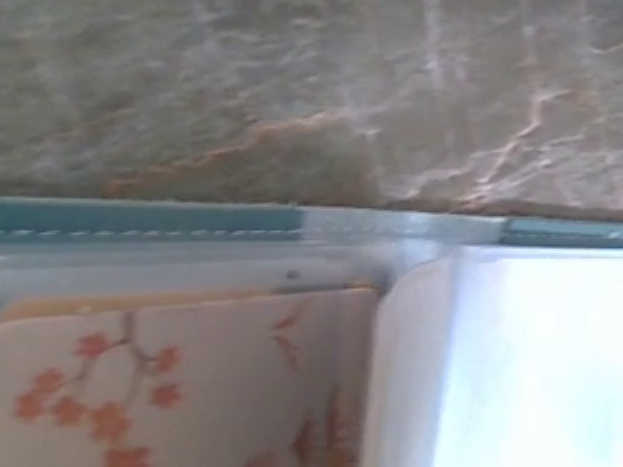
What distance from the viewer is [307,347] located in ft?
0.36

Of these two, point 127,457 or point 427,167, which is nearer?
point 127,457

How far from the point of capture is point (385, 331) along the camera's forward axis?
0.12 meters

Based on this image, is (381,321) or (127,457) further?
(381,321)

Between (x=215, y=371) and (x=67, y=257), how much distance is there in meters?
0.02

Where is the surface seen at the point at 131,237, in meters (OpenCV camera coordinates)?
(-0.021, 0.001, 0.100)

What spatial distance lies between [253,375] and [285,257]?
0.02 metres

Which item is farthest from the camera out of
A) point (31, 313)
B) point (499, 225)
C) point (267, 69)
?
point (499, 225)

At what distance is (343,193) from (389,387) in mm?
31

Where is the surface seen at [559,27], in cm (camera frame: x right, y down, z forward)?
(4.5, -3.7, 13.9)

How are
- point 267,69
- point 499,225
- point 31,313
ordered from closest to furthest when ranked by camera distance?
1. point 31,313
2. point 267,69
3. point 499,225

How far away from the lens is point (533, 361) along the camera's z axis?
5.45 inches

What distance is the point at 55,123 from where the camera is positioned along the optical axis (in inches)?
3.95

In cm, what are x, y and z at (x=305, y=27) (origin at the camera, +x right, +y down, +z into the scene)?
(0.0, -2.9, 11.4)

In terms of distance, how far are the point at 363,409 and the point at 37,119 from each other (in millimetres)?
59

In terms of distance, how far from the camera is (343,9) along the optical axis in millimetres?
117

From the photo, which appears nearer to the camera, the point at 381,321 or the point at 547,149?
the point at 381,321

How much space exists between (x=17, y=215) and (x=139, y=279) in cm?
1.5

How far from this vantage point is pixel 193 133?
10.9 cm

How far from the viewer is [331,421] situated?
0.12m

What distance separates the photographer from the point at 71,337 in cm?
9.2

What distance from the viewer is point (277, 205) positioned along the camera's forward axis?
0.11 m

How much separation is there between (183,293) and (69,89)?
0.03 m
